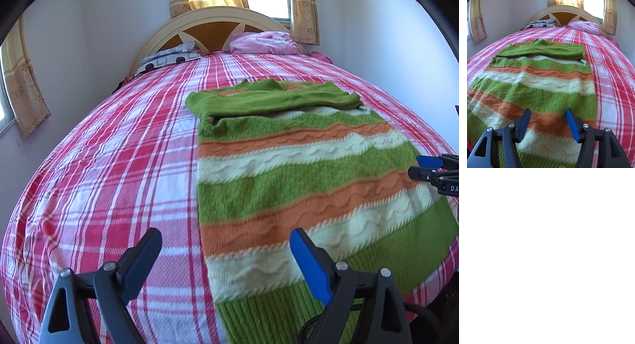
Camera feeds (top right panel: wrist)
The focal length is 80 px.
**Question:** At what distance from the camera does the surface at (593, 73) appear?
**Answer:** Approximately 0.216 metres.

**Question:** How far off is the surface at (592, 106) from whoever took this picture?
**Answer:** I'd say 0.128 metres.

**Question:** The patterned pillow at pixel (542, 24): less than 2 metres from camera?
**Answer:** Yes

